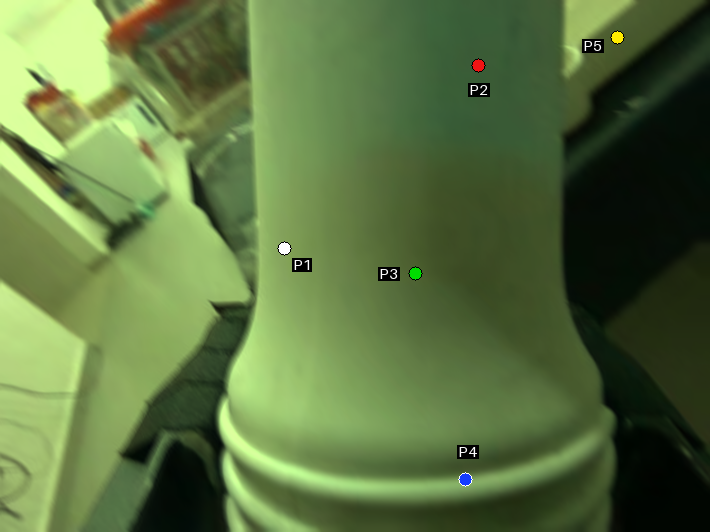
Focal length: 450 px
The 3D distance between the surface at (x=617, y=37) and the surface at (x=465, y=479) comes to 11.6 inches.
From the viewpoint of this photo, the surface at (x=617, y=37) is 10.3 inches away.
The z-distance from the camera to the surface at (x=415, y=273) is 2.2 inches.
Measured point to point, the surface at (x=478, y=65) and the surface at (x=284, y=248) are 1.3 inches apart.
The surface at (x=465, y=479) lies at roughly 2.1 inches from the camera.
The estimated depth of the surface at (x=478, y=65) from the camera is 2.1 inches.
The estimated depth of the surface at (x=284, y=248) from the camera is 2.4 inches.
